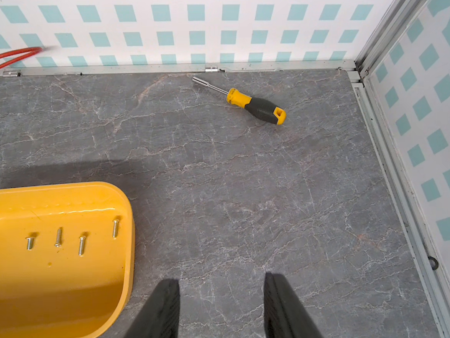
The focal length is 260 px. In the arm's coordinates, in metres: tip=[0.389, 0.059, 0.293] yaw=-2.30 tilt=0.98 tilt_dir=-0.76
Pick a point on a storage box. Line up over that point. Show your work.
Storage box: pixel (38, 202)
Spot straight below the gripper: (212, 305)
Offset right in the picture ≈ -0.248 m
Offset up in the picture ≈ 0.114 m
Picture right, in the arm's axes = (cos(yaw), sin(yaw)) = (cos(-2.30), sin(-2.30)) = (-0.666, -0.746)
Picture up, in the arm's axes = (-sin(yaw), cos(yaw)) = (0.746, -0.666)
Move = offset right * picture right + offset up * picture up = -0.248 * (-0.666, -0.746) + 0.114 * (0.746, -0.666) = (0.250, 0.109) m
New position = tip + move = (0.389, 0.059) + (0.250, 0.109) = (0.639, 0.168) m
Length of the move = sqrt(0.250^2 + 0.109^2) = 0.273 m
Already lined up (within 0.02 m)? 0.273 >= 0.02, so no
